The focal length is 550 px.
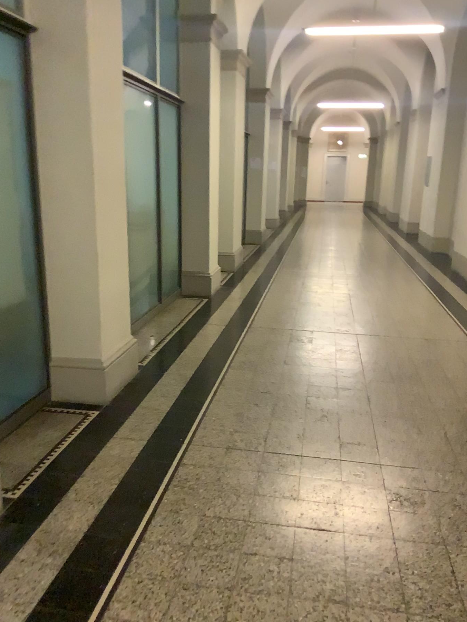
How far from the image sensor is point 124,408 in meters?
3.43

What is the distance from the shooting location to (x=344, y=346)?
15.5ft

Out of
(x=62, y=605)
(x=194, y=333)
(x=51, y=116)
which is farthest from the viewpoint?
(x=194, y=333)

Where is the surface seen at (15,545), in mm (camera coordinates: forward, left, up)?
(2136, 847, -914)

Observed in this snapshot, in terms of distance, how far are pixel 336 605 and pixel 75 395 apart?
7.06 feet

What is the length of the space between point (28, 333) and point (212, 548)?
5.72ft

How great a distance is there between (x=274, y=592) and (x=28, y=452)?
148 centimetres

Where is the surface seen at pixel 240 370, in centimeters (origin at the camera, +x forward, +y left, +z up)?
(412, -5, -44)

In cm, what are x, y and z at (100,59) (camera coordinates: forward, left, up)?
(324, 78, 148)

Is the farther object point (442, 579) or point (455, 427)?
point (455, 427)

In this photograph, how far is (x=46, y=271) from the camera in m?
3.40

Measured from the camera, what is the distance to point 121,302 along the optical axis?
3743 millimetres

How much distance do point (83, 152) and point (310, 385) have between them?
214 cm

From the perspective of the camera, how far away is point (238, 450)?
2.95 metres

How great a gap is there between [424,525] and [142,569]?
3.91ft

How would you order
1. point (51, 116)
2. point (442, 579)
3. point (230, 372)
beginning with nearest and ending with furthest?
1. point (442, 579)
2. point (51, 116)
3. point (230, 372)

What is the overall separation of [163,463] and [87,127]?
192 centimetres

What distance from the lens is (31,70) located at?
122 inches

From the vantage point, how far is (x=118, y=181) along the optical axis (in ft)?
11.5

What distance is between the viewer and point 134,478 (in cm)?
264

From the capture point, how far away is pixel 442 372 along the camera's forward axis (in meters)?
4.17

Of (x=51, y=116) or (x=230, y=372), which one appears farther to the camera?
(x=230, y=372)

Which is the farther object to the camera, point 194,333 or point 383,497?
point 194,333
